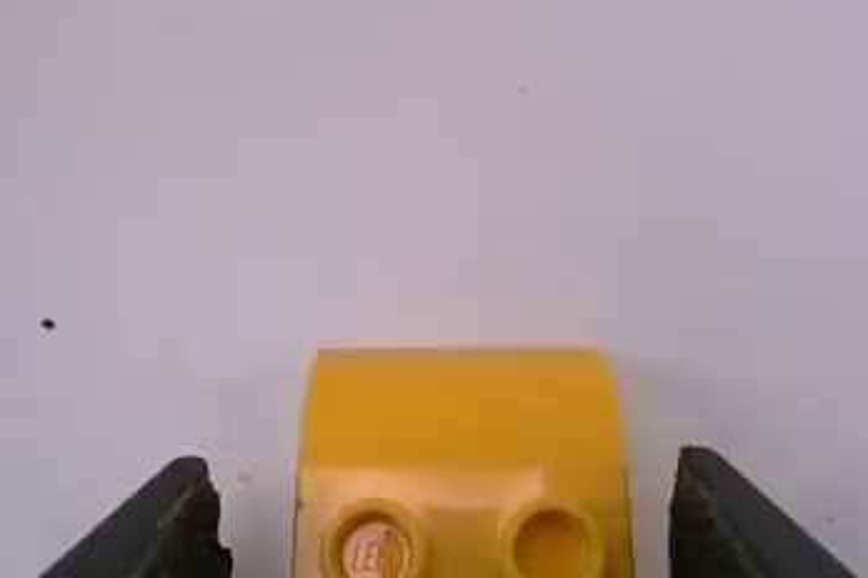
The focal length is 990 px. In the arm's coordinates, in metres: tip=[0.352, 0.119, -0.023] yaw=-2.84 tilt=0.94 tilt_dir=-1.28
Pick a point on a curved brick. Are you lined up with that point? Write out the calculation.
Curved brick: at (464, 414)
Spot straight below the gripper: (448, 509)
Error right in the image ≈ 0.001 m
Error up in the image ≈ 0.008 m
Image right, in the arm's axes = (cos(yaw), sin(yaw)) = (cos(-2.84), sin(-2.84)) = (-0.955, -0.297)
Image up, in the arm's axes = (-sin(yaw), cos(yaw)) = (0.297, -0.955)
Move = error right * image right + error up * image up = 0.001 * (-0.955, -0.297) + 0.008 * (0.297, -0.955) = (0.001, -0.008) m
Goal = tip + move = (0.352, 0.119) + (0.001, -0.008) = (0.353, 0.111) m
Distance to move = sqrt(0.001^2 + (-0.008)^2) = 0.008 m
Lined up (within 0.02 m)? 0.008 < 0.02, so yes
